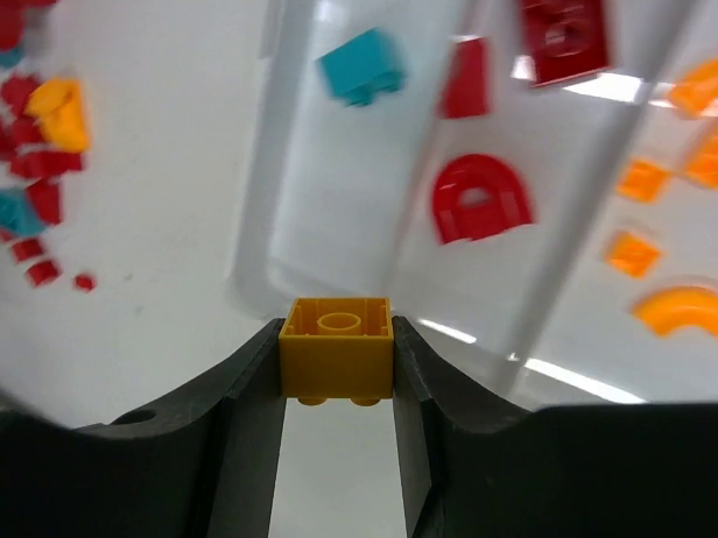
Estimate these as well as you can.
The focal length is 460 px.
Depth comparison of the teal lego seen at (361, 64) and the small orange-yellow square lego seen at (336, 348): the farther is the teal lego.
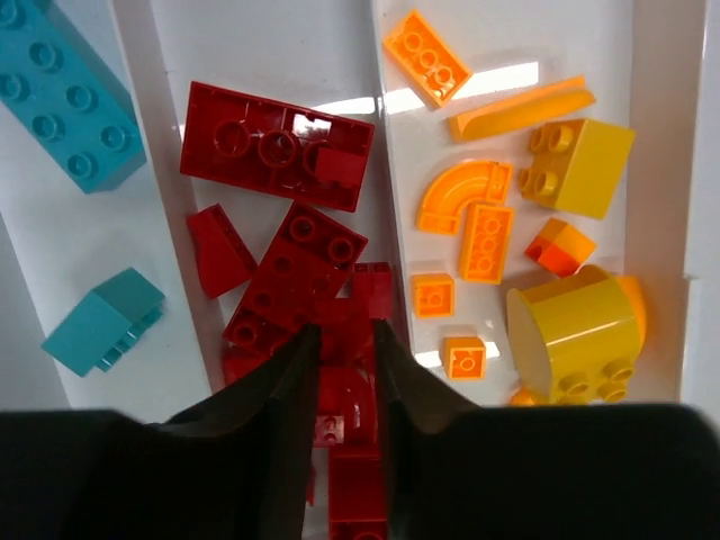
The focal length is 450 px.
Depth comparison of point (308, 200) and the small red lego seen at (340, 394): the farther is the small red lego seen at (340, 394).
